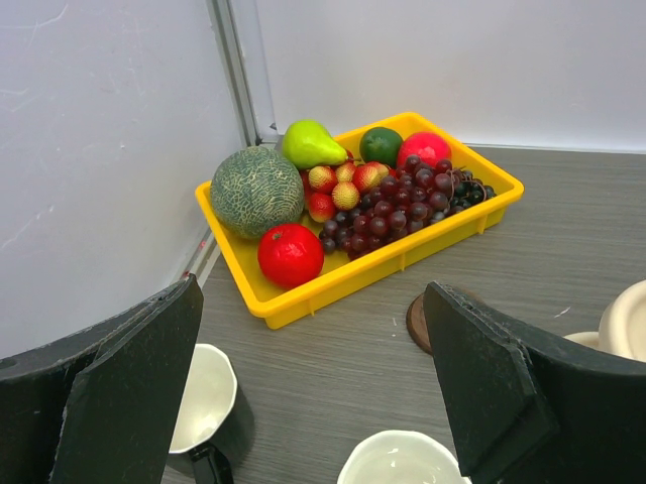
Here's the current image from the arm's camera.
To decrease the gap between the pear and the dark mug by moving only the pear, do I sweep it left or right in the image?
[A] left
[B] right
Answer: [A]
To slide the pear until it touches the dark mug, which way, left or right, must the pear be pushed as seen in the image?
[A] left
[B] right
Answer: [A]
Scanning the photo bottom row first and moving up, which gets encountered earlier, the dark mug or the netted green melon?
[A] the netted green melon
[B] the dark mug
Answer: [B]
